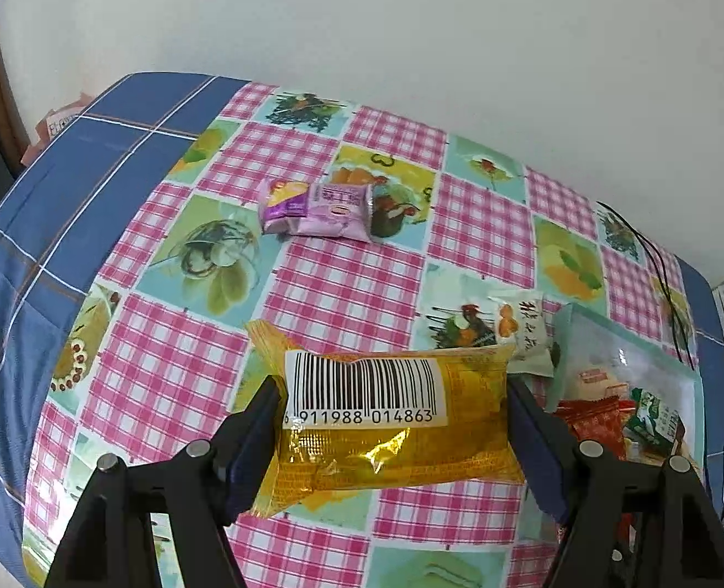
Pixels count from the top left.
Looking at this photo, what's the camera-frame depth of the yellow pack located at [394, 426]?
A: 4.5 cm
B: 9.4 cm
B: 9.4 cm
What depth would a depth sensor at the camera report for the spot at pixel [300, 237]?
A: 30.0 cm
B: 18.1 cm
A: 30.0 cm
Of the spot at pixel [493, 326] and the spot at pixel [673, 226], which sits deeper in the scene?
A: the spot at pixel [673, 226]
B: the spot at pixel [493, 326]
A: the spot at pixel [673, 226]
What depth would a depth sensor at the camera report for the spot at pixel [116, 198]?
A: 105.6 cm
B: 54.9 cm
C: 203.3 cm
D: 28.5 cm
D: 28.5 cm
